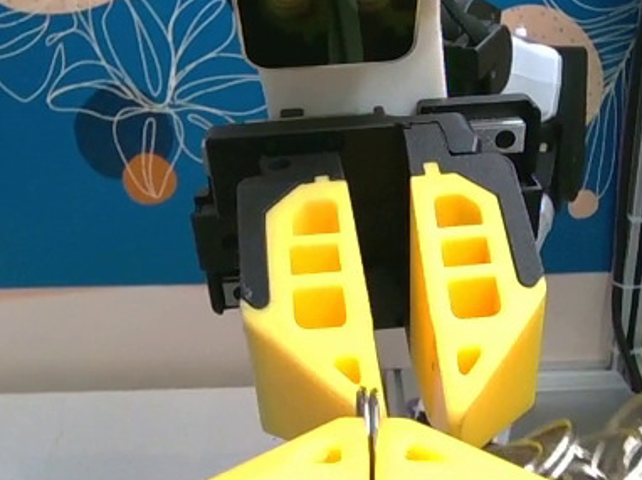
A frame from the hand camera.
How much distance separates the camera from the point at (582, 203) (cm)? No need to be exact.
75 centimetres

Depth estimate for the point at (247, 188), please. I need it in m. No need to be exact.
0.16 metres

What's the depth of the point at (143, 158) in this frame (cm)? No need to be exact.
76 centimetres

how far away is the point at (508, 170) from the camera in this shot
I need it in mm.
156 millimetres

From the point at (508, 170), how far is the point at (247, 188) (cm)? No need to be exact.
6 centimetres

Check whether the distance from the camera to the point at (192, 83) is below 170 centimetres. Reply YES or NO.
YES

